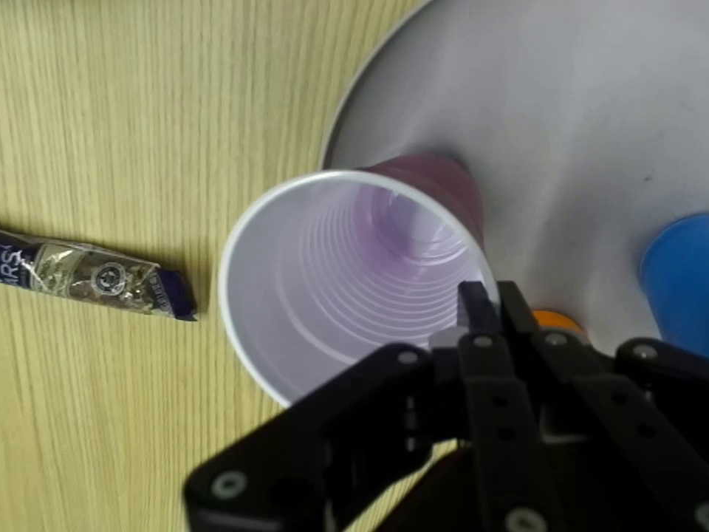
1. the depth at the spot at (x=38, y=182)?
32.8 centimeters, roughly.
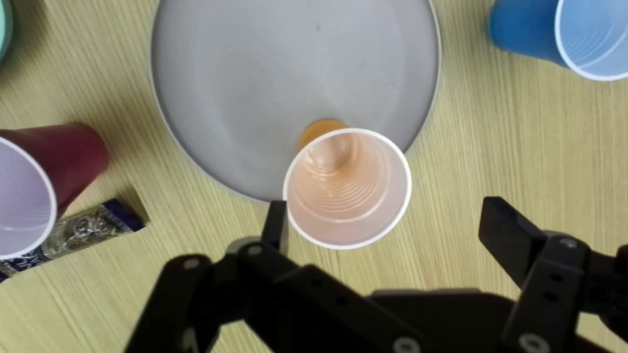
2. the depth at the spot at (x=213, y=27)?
32.4 centimeters, roughly.
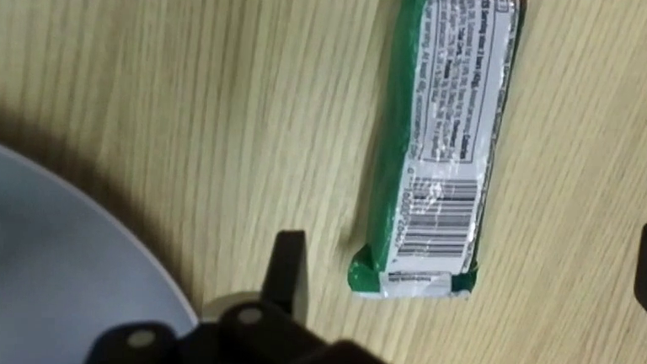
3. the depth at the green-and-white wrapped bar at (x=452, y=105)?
20.8 centimeters, roughly.
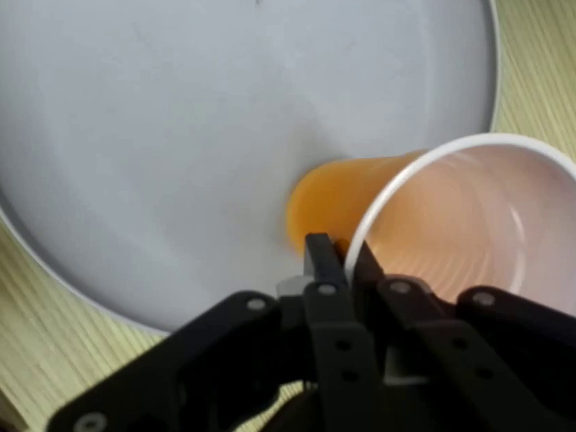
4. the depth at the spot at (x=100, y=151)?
24.9 centimeters, roughly.
